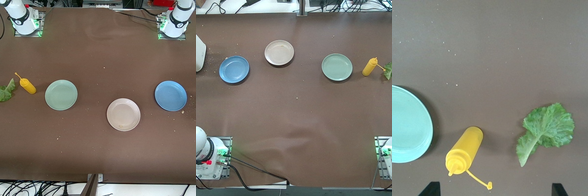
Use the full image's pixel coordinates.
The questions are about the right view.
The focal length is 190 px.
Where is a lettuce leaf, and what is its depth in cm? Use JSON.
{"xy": [547, 128], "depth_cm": 45.0}
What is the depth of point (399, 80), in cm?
44.2
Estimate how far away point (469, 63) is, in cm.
42.8
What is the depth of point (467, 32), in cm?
40.8
